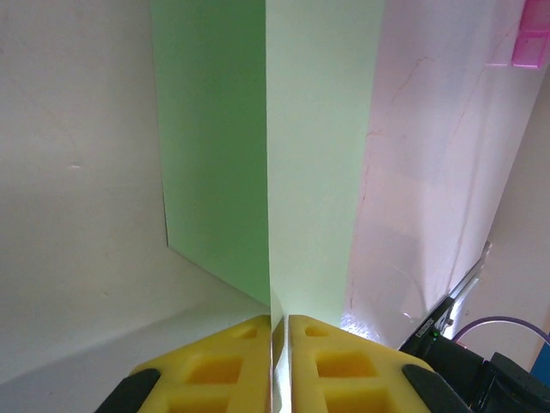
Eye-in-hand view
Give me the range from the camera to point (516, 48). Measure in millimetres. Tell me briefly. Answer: Somewhere near 302 millimeters.
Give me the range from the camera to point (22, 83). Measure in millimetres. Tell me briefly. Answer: Somewhere near 64 millimeters.
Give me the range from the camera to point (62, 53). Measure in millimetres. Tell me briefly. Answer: Somewhere near 67 millimeters.
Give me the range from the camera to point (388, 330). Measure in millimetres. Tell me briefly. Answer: Somewhere near 300 millimeters.
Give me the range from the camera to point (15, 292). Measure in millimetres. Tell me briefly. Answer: Somewhere near 75 millimeters.
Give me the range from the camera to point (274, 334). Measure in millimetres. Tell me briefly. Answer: Somewhere near 84 millimeters.
